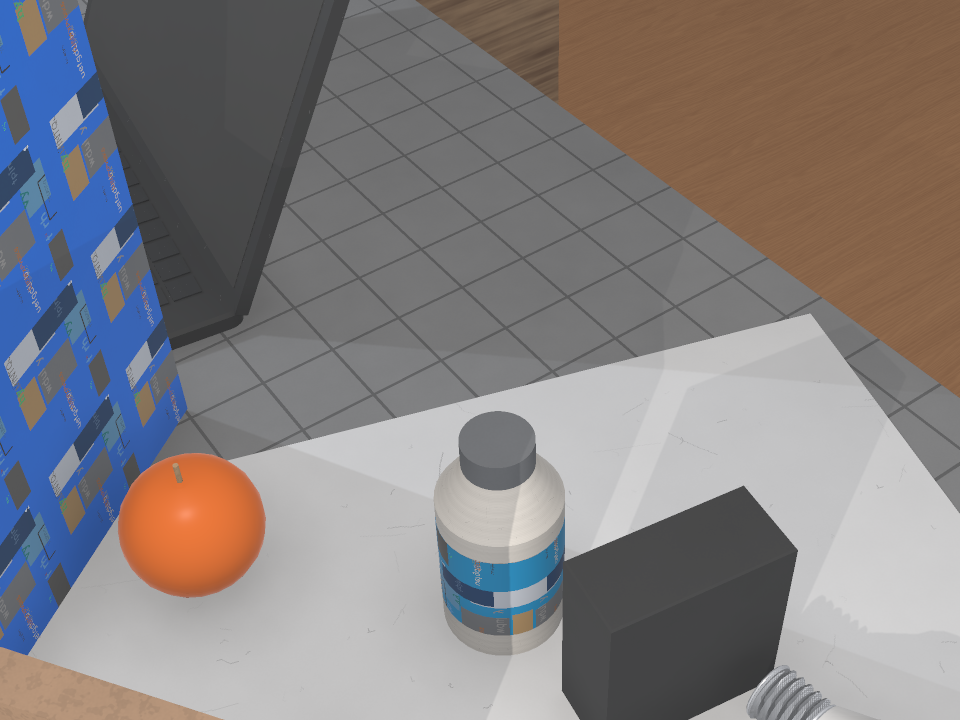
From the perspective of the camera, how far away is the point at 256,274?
0.719 meters

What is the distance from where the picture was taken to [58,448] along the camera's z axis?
0.580m

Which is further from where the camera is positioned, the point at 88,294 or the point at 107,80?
the point at 107,80

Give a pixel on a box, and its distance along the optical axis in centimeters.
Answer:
(676,613), 49.3 centimeters

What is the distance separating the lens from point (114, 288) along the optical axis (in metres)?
0.600

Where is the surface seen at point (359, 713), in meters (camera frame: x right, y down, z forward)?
(-0.050, 0.147, 0.562)

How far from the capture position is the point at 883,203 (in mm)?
1907

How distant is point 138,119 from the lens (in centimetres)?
83.9

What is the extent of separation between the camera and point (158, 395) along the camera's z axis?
659 mm

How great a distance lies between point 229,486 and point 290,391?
0.123 metres

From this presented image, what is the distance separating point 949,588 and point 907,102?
5.355ft

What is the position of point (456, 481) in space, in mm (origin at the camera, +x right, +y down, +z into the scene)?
(-9, 48, 534)

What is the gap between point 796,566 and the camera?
1.995ft

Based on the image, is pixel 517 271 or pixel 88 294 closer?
pixel 88 294

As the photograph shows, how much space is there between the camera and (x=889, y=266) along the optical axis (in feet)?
5.937

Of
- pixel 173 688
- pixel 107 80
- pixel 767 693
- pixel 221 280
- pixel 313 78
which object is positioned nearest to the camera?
pixel 767 693

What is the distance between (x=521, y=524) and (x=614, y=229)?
301 millimetres

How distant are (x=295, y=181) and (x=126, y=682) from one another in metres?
0.356
